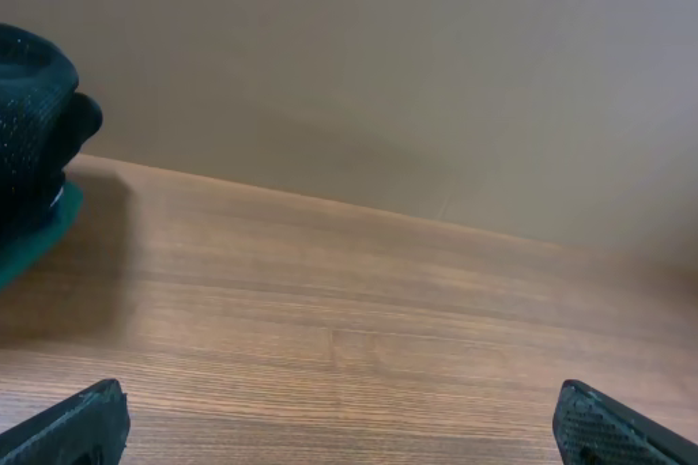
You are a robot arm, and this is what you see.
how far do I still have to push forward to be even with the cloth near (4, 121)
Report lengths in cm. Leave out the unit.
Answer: 21.1
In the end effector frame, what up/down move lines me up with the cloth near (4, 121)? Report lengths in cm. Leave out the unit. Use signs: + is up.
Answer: 2.1
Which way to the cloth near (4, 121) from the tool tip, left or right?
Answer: left
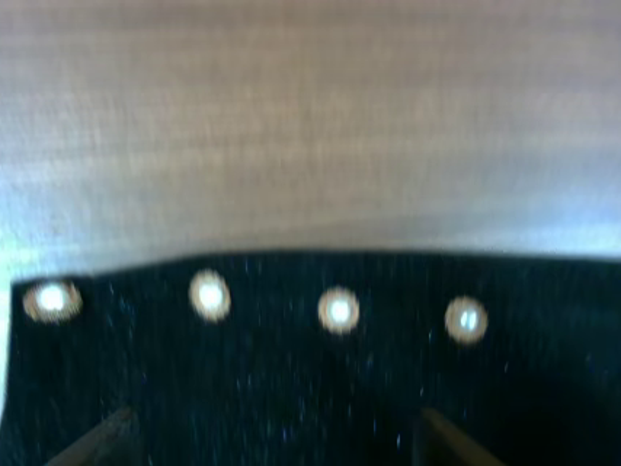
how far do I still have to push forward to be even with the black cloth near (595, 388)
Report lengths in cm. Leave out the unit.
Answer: 15.4
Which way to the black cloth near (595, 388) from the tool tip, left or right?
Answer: right
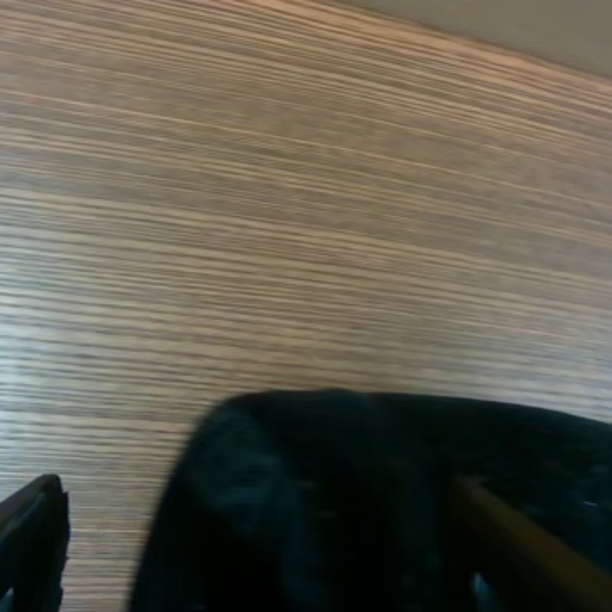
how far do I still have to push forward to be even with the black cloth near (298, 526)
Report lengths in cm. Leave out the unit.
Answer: 5.5
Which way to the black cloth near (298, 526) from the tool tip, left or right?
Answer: right
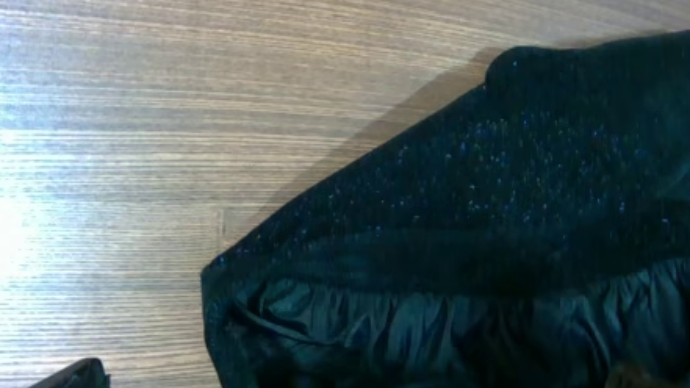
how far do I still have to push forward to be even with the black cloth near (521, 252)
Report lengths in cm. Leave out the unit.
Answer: 20.7
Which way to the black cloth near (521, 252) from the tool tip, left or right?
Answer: right
